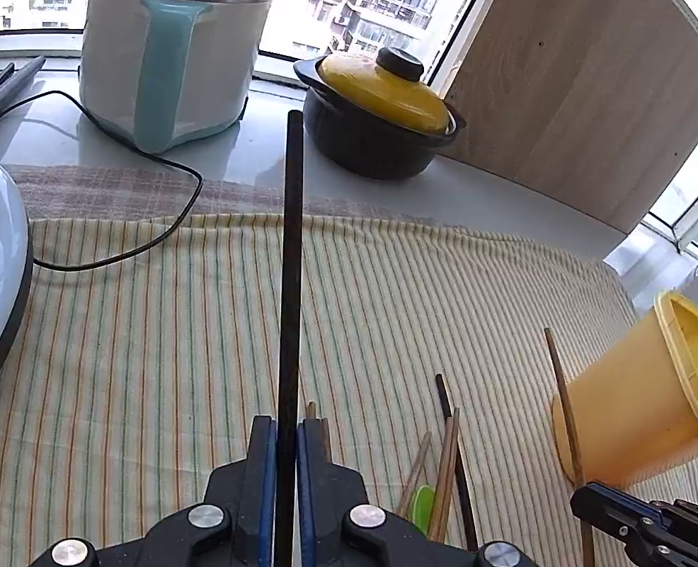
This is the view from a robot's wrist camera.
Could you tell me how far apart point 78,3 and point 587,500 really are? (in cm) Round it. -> 68 cm
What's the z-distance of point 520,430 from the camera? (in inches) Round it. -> 12 in
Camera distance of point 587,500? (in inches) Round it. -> 7 in
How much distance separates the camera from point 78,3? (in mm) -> 382 mm
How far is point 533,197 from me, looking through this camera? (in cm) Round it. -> 62 cm
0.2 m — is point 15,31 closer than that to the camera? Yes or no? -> No
